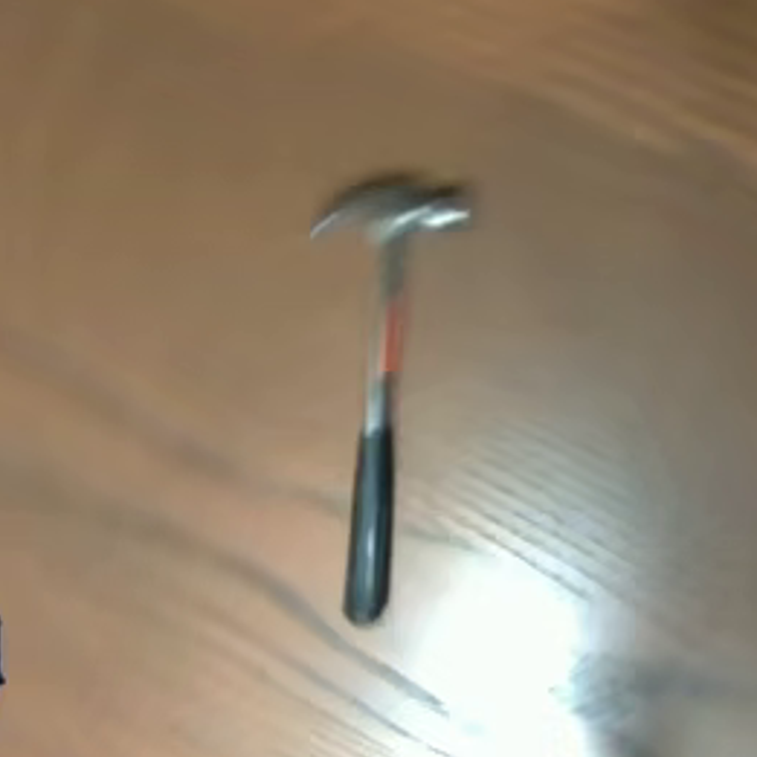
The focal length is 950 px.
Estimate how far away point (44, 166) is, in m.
0.447
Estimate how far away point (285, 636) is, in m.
0.414
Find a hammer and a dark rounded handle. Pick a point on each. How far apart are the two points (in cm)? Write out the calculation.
Hammer: at (395, 204), depth ≈ 40.3 cm
Dark rounded handle: at (369, 552), depth ≈ 40.2 cm
Difference across the image ≈ 14.9 cm
Depth difference = 40.3 - 40.2 = 0.1 cm
Straight-line distance = √(difference across the image² + depth difference²) = √(14.9² + 0.1²) = 14.9 cm
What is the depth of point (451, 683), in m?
0.397
